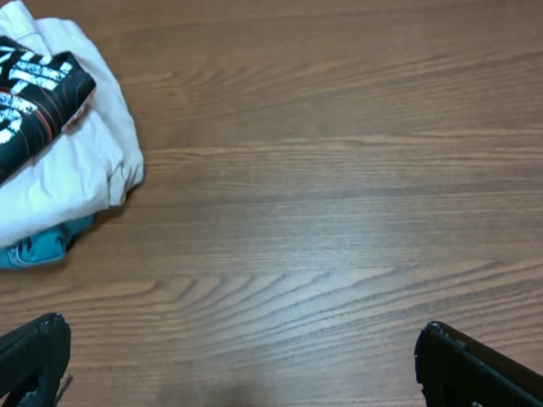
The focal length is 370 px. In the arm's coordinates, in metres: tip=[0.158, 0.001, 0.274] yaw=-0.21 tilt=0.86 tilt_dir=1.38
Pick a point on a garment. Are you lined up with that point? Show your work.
Garment: at (75, 181)
Where the gripper would land if it went straight down: (249, 353)
Offset right in the picture: about -0.167 m
Offset up in the picture: about 0.151 m
Picture right, in the arm's axes = (cos(yaw), sin(yaw)) = (cos(-0.21), sin(-0.21)) = (0.978, -0.208)
Picture up, in the arm's axes = (-sin(yaw), cos(yaw)) = (0.208, 0.978)
Move = offset right * picture right + offset up * picture up = -0.167 * (0.978, -0.208) + 0.151 * (0.208, 0.978) = (-0.132, 0.182) m
Target = tip + move = (0.158, 0.001) + (-0.132, 0.182) = (0.026, 0.183) m
Length of the move = sqrt((-0.132)^2 + 0.182^2) = 0.225 m
Lined up (within 0.02 m)? 0.225 >= 0.02, so no
